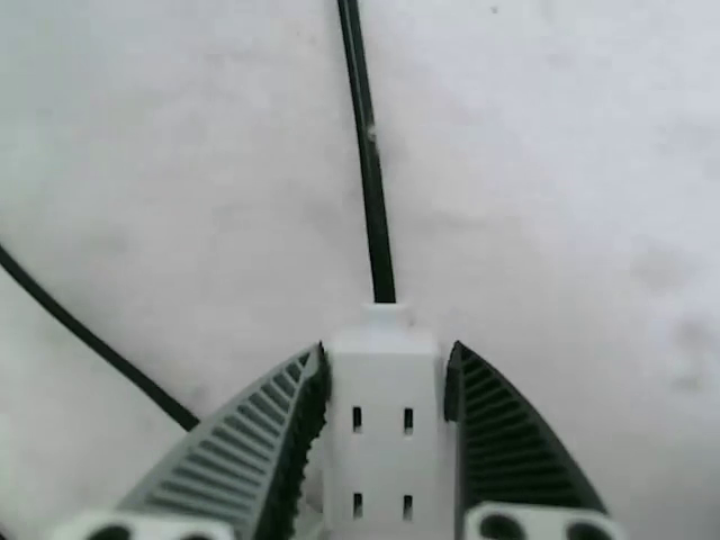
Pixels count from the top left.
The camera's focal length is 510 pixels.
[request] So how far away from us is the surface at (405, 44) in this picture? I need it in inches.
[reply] roughly 4.9 in
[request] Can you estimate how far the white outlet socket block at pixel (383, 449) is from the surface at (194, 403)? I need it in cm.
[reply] roughly 5.8 cm
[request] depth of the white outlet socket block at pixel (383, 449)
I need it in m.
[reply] roughly 0.121 m
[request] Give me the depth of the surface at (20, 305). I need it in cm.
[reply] roughly 14.4 cm
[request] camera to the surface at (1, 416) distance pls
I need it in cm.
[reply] roughly 15.2 cm
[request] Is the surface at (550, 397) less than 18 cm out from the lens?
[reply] yes
